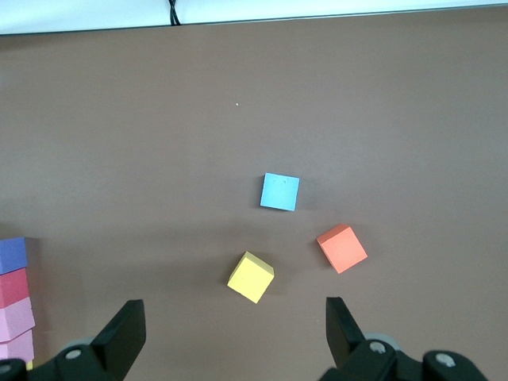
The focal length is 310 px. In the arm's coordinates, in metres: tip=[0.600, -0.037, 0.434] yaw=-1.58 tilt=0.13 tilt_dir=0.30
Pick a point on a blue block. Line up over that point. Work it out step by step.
Blue block: at (279, 194)
Spot straight below the gripper: (258, 224)
Gap right in the image ~ 0.041 m
Gap up in the image ~ 0.057 m
Image right, in the arm's axes = (cos(yaw), sin(yaw)) = (cos(-1.58), sin(-1.58)) = (-0.009, -1.000)
Image up, in the arm's axes = (-sin(yaw), cos(yaw)) = (1.000, -0.009)
Move = gap right * image right + gap up * image up = 0.041 * (-0.009, -1.000) + 0.057 * (1.000, -0.009) = (0.057, -0.042) m
Goal = tip + move = (0.600, -0.037) + (0.057, -0.042) = (0.657, -0.079) m
Length of the move = sqrt(0.057**2 + (-0.042)**2) = 0.071 m
Lined up before the move (within 0.02 m)? 0.071 >= 0.02, so no
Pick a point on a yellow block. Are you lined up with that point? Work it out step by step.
Yellow block: at (251, 278)
Spot straight below the gripper: (258, 224)
Gap right in the image ~ -0.011 m
Gap up in the image ~ -0.089 m
Image right, in the arm's axes = (cos(yaw), sin(yaw)) = (cos(-1.58), sin(-1.58)) = (-0.009, -1.000)
Image up, in the arm's axes = (-sin(yaw), cos(yaw)) = (1.000, -0.009)
Move = gap right * image right + gap up * image up = -0.011 * (-0.009, -1.000) + (-0.089) * (1.000, -0.009) = (-0.089, 0.012) m
Goal = tip + move = (0.600, -0.037) + (-0.089, 0.012) = (0.511, -0.025) m
Length of the move = sqrt((-0.089)**2 + 0.012**2) = 0.090 m
Lined up (within 0.02 m)? 0.090 >= 0.02, so no
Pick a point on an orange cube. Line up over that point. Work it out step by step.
Orange cube: at (343, 249)
Spot straight below the gripper: (258, 224)
Gap right in the image ~ 0.153 m
Gap up in the image ~ -0.042 m
Image right, in the arm's axes = (cos(yaw), sin(yaw)) = (cos(-1.58), sin(-1.58)) = (-0.009, -1.000)
Image up, in the arm's axes = (-sin(yaw), cos(yaw)) = (1.000, -0.009)
Move = gap right * image right + gap up * image up = 0.153 * (-0.009, -1.000) + (-0.042) * (1.000, -0.009) = (-0.043, -0.153) m
Goal = tip + move = (0.600, -0.037) + (-0.043, -0.153) = (0.557, -0.190) m
Length of the move = sqrt((-0.043)**2 + (-0.153)**2) = 0.159 m
Lined up before the move (within 0.02 m)? 0.159 >= 0.02, so no
